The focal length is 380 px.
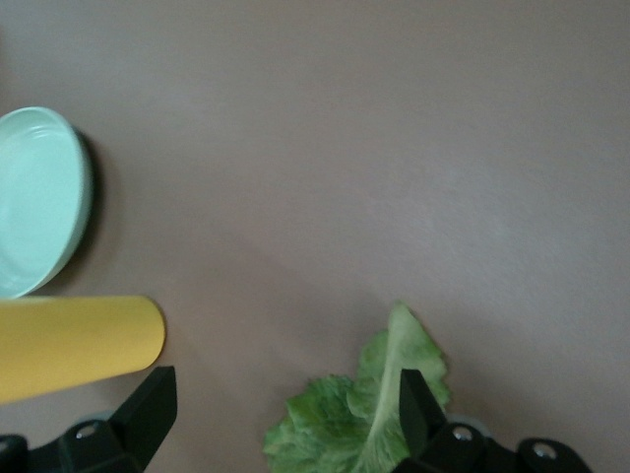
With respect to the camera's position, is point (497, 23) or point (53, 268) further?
point (53, 268)

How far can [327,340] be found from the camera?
0.268 metres

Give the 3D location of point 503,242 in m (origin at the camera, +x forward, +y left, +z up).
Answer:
(0.233, -0.115, -0.003)

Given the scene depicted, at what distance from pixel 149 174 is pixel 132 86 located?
0.100 metres

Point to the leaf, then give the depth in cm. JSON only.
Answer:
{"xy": [360, 420], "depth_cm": 24.4}

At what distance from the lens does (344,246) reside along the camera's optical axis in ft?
0.891

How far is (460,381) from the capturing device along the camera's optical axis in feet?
0.765

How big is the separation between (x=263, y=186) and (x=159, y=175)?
11.1 cm

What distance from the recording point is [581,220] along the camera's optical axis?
8.65 inches

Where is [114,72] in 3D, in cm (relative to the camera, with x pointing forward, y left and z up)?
(39.0, 20.9, 17.1)

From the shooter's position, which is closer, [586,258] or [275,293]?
[586,258]

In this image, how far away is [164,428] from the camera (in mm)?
138

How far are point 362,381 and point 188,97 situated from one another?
11.18 inches

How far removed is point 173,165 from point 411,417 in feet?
0.972

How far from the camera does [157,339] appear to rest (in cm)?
31.2

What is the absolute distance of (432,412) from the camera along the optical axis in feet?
0.381

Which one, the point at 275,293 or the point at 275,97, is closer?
the point at 275,293

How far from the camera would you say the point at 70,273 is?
375 mm
